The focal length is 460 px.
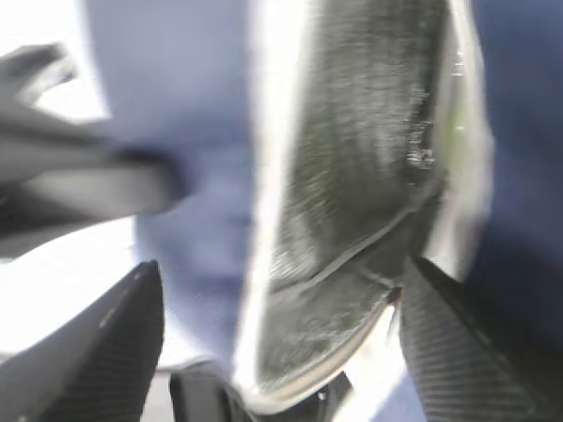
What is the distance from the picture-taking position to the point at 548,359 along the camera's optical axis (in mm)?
75

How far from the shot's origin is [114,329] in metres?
0.090

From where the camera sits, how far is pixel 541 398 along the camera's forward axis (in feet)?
0.208

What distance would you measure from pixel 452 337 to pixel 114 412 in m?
0.066

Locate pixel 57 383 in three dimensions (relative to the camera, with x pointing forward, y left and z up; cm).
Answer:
(7.0, 3.3, -2.6)

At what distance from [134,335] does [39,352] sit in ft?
0.075

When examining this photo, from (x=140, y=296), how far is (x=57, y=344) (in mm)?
23

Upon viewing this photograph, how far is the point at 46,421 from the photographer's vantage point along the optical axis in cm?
6.5

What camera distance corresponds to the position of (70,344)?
8.1 centimetres

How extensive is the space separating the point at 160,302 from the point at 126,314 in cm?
2.1

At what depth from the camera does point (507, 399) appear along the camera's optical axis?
69mm

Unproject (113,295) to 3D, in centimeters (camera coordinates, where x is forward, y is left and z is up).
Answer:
(9.8, 3.5, -1.8)

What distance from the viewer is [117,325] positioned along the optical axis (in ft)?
0.298

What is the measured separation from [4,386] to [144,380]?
4.1cm

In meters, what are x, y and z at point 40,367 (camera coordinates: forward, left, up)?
(0.075, 0.038, -0.025)

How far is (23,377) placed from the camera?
0.236 ft

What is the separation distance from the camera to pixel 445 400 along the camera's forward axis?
95 millimetres
